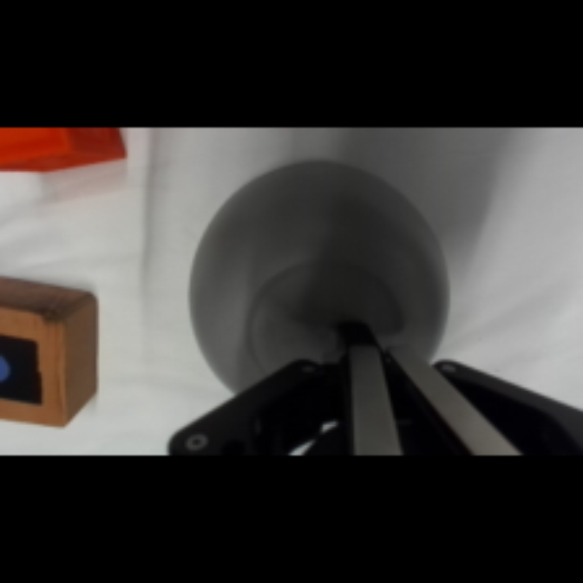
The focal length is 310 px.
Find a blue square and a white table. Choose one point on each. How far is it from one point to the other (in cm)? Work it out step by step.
Blue square: at (45, 352), depth ≈ 19.7 cm
White table: at (521, 196), depth ≈ 20.3 cm
Offset in the image plane ≈ 31.8 cm
Depth offset = 20.3 - 19.7 = 0.6 cm
Total distance = √(offset in the image plane² + depth offset²) = √(31.8² + 0.6²) = 31.8 cm
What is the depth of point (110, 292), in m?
0.221
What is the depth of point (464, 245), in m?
0.213
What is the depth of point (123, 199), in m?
0.201
